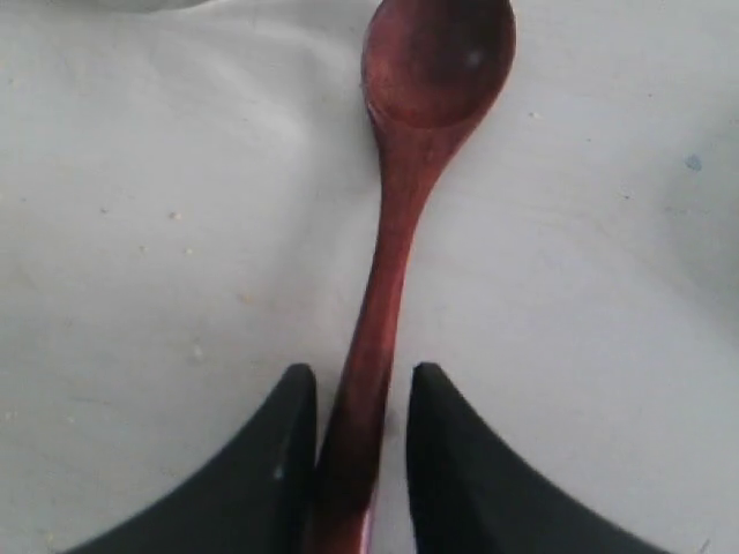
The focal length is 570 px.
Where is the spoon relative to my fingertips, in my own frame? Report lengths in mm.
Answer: From the current fingertip position, the spoon is reached by moving 21 millimeters right, 67 millimeters up and 65 millimeters forward.
